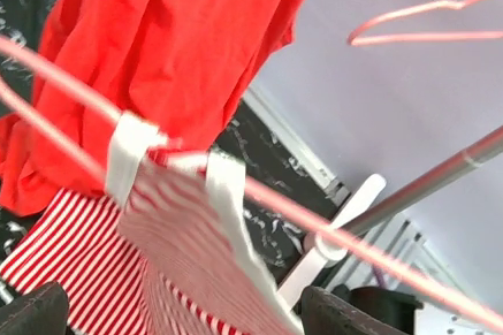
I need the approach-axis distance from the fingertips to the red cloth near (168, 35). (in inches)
12.9
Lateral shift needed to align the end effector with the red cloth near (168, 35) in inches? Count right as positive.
-0.9
